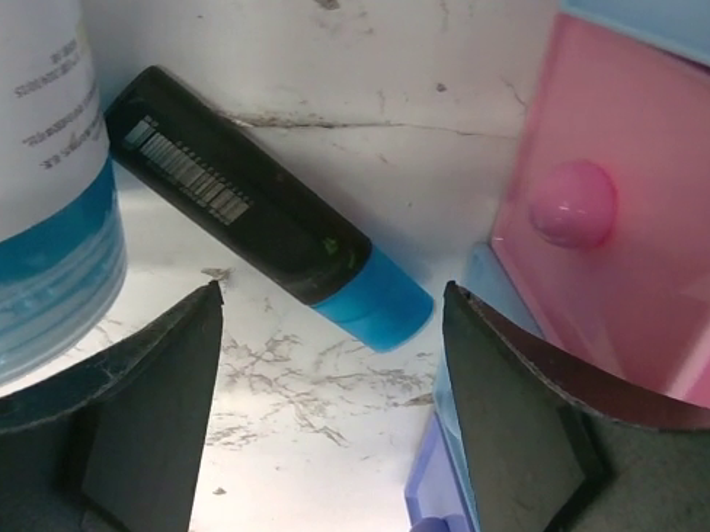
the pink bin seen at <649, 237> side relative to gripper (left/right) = Right
